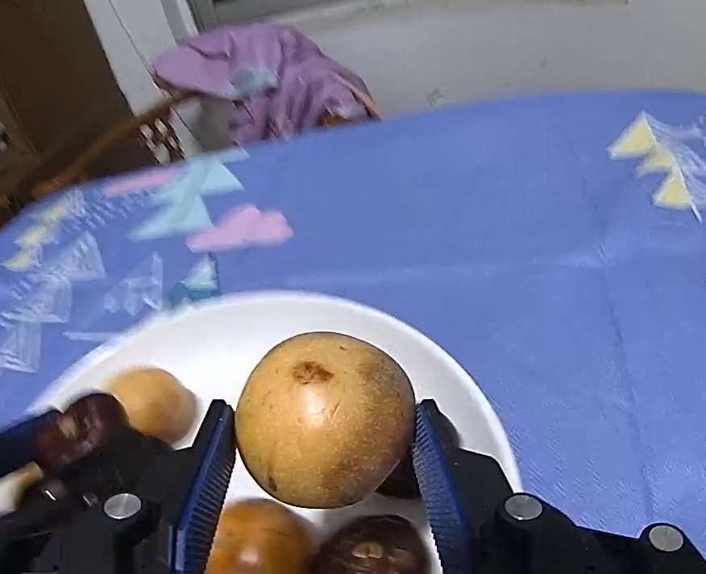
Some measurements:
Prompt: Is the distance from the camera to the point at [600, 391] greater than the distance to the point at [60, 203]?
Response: no

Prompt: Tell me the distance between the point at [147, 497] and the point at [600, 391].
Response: about 0.206 metres

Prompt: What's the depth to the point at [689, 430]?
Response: about 0.185 metres

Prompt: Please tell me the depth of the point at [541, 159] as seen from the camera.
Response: about 0.361 metres

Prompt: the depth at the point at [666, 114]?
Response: about 0.368 metres

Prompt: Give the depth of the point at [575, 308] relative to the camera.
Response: about 0.253 metres

